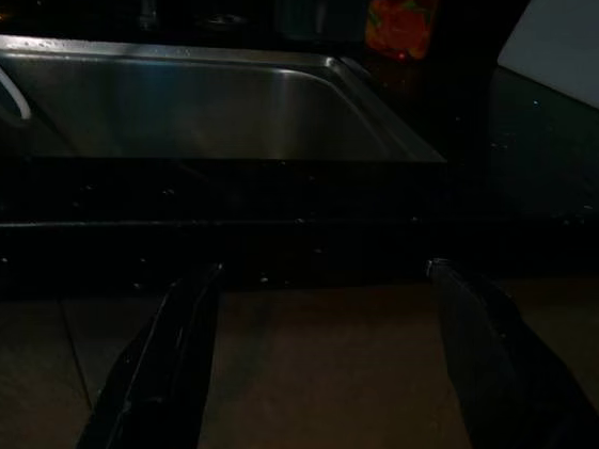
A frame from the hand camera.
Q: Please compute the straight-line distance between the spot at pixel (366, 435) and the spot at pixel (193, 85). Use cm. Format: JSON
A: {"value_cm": 50.4}
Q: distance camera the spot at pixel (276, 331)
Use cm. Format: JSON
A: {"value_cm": 31.0}
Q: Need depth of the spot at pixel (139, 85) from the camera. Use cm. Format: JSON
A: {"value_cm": 61.0}
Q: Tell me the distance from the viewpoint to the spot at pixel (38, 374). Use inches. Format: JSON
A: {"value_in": 11.6}
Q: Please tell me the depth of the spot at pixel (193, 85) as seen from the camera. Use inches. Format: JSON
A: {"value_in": 24.6}
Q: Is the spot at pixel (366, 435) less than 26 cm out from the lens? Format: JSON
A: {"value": false}
